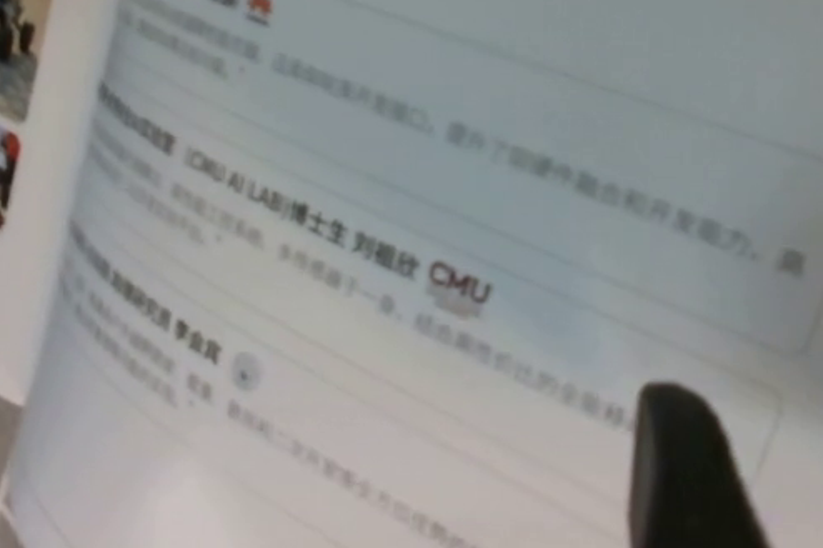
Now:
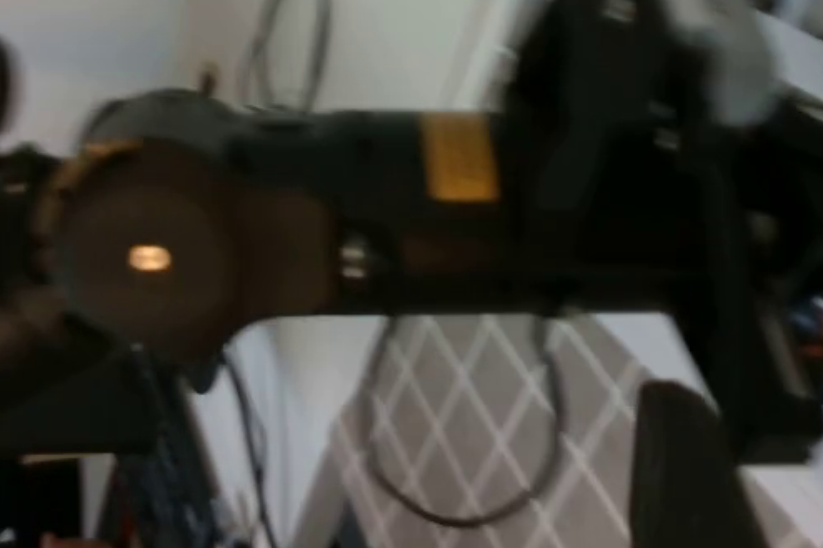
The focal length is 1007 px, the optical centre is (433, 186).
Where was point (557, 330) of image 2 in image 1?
out of view
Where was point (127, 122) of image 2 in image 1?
moved
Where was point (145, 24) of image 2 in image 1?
out of view
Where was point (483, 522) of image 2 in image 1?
out of view
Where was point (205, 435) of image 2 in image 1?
out of view
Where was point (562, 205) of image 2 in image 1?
out of view
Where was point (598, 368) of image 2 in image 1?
out of view
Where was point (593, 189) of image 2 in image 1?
out of view
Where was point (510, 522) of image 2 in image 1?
out of view
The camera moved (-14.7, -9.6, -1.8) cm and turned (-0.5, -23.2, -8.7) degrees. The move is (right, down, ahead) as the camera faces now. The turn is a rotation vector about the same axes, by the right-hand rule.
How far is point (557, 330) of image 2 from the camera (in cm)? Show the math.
Same point in image 1: out of view, so can't triangulate
Estimated depth ≈ 48.9 cm
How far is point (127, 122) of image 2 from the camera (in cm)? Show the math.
Same point in image 1: it moved, so can't triangulate
Estimated depth ≈ 26.3 cm
